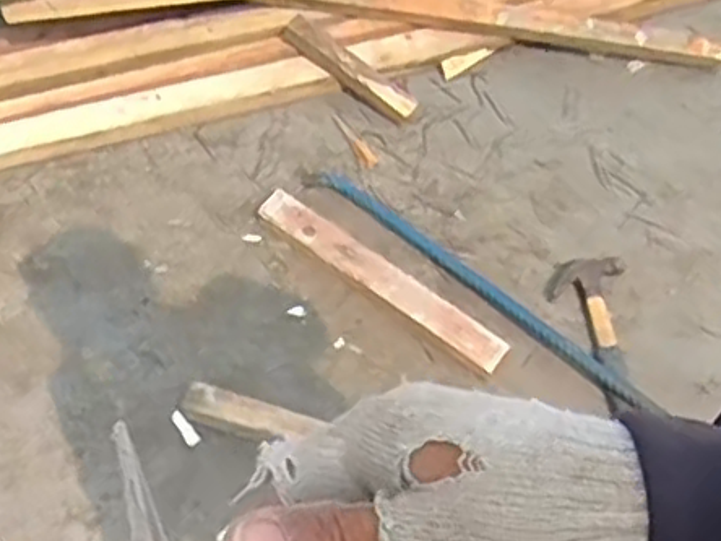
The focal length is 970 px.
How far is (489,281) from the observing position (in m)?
1.567

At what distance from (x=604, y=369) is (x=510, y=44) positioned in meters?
0.630

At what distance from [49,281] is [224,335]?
0.314 meters

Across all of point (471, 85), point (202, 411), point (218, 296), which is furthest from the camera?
point (471, 85)

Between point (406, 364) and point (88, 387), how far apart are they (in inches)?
19.97

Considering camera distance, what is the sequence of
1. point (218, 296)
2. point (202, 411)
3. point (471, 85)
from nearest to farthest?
point (202, 411) → point (218, 296) → point (471, 85)

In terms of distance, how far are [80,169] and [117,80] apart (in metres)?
0.173

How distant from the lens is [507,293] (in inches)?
62.35

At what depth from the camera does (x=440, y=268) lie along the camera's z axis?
1605 mm

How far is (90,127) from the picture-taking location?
5.670 ft

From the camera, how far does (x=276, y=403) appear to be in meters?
1.495

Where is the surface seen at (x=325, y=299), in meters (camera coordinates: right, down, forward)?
(-0.058, 0.049, 1.605)

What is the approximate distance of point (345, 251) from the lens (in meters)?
1.579

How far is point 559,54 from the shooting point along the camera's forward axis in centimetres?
175.4

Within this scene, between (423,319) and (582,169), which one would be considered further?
(582,169)

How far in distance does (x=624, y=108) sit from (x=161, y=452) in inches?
38.94

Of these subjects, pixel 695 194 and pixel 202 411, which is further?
pixel 695 194

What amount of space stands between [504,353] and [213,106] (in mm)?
701

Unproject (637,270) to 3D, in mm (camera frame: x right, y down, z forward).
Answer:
(457, 0, 1609)

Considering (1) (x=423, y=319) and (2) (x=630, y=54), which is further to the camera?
(2) (x=630, y=54)

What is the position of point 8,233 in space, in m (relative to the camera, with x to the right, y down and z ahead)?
(-0.608, -0.065, 1.666)

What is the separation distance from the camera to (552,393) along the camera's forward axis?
5.134ft

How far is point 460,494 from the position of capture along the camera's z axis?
273mm
